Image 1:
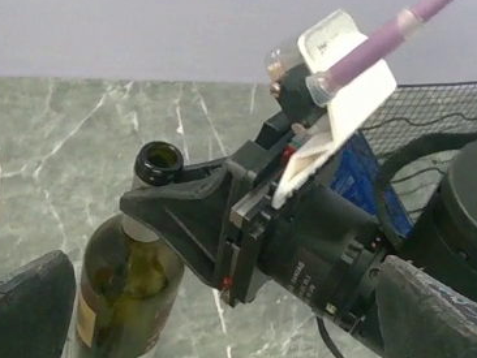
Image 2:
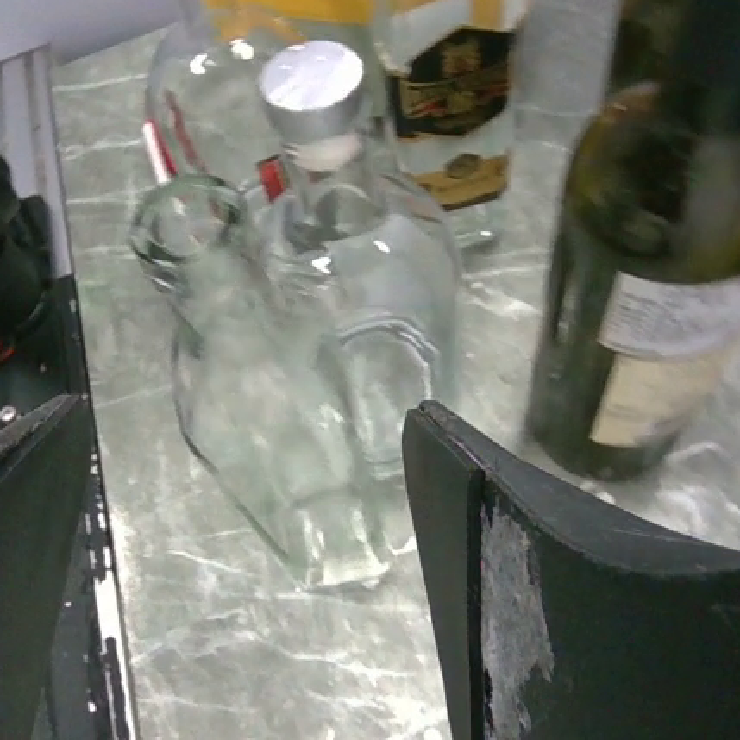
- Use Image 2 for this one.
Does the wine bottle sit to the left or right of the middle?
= right
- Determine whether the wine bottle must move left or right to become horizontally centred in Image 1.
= right
